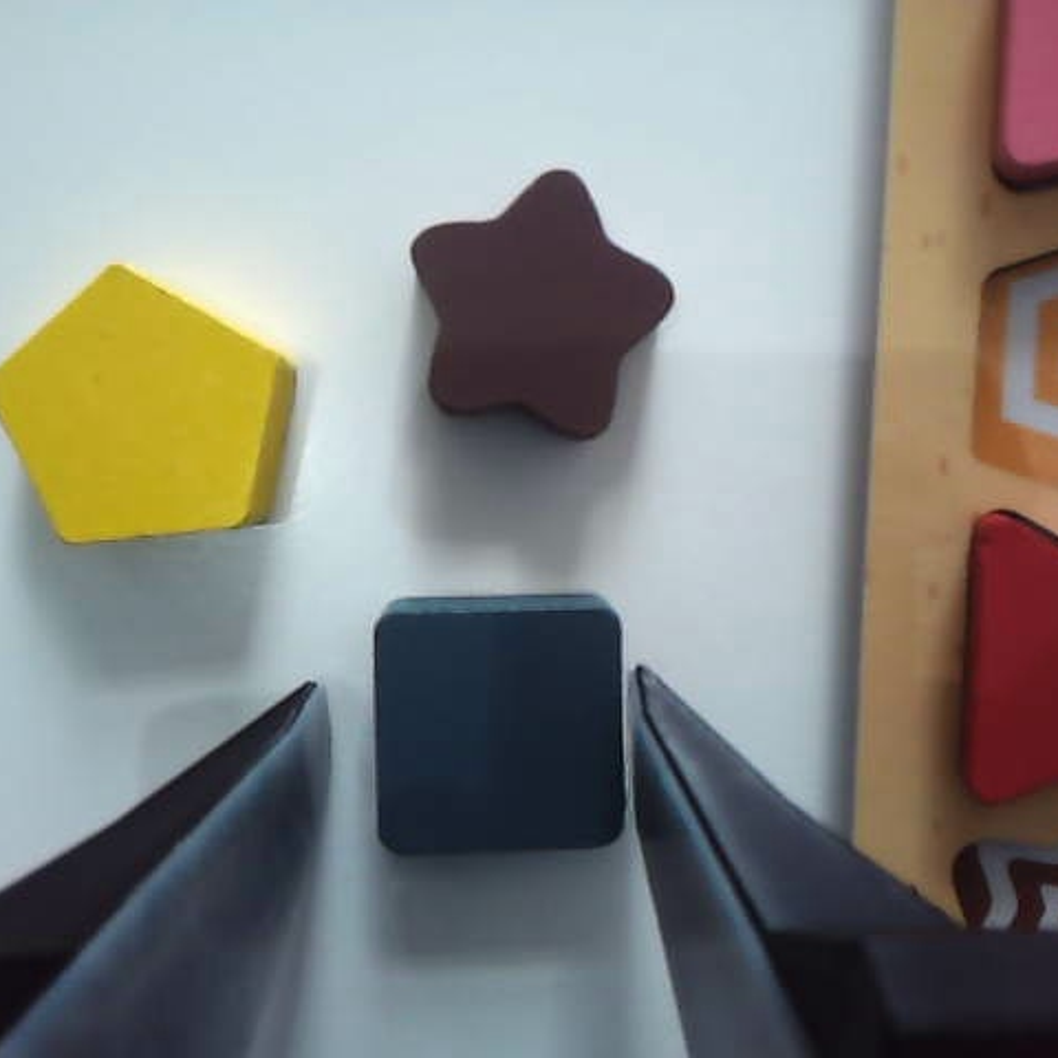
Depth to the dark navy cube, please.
Around 12.9 cm.
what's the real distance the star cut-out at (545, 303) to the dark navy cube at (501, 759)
Around 5.9 cm.
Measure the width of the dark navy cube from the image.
Around 3.1 cm.
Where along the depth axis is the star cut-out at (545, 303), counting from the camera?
Around 12.7 cm.
